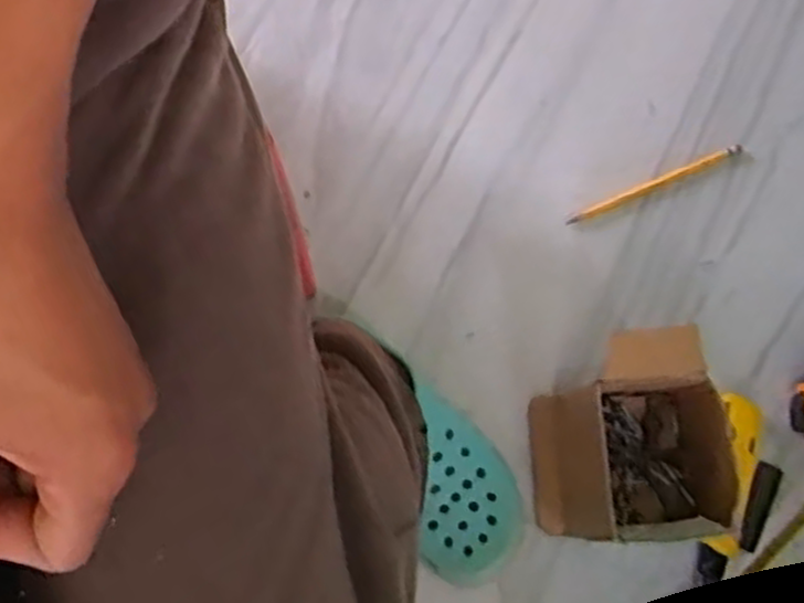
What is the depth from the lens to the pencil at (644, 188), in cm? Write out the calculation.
Edges: (565, 223), (741, 146)
Real size across the line of sight ≈ 18.0 cm
Apparent size = √((741 − 565)² + (223 − 146)²) = 192 px
Focal length ≈ 870 px
Distance = focal length × real size ÷ apparent size = 870 × 18.0 ÷ 192 = 81.6 cm
